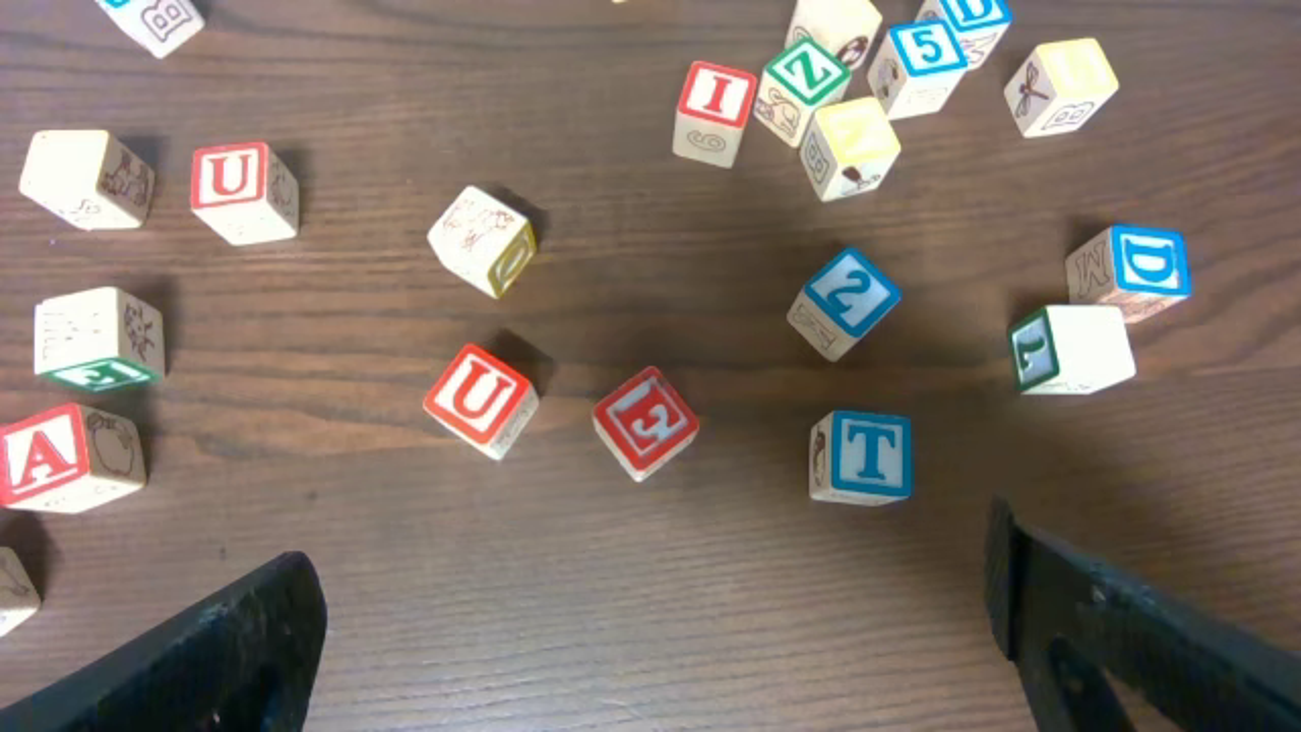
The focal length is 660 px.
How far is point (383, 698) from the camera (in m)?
0.239
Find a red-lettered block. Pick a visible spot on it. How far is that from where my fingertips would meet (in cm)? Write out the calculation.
Where the fingertips would meet: pixel (642, 605), depth ≈ 9.5 cm
Red-lettered block: pixel (647, 425), depth ≈ 24.3 cm
Ahead = object depth - fingertip depth = 24.3 - 9.5 = 14.8 cm
Right of the fingertips ≈ 0.1 cm
Down from the fingertips ≈ -1.2 cm
Straight-line distance = sqrt(ahead^2 + right^2 + down^2) = sqrt(14.8^2 + 0.1^2 + (-1.2)^2) = 14.8 cm
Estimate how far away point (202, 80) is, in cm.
32.2
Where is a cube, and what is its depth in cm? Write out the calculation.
Location: (88, 179)
Edge pixels: (87, 131), (87, 228)
Apparent size = 228 - 131 = 97 px
Real size ≈ 4.2 cm
Depth = focal length * real size / apparent size = 660 * 4.2 / 97 = 28.6 cm
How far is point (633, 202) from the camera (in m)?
0.306
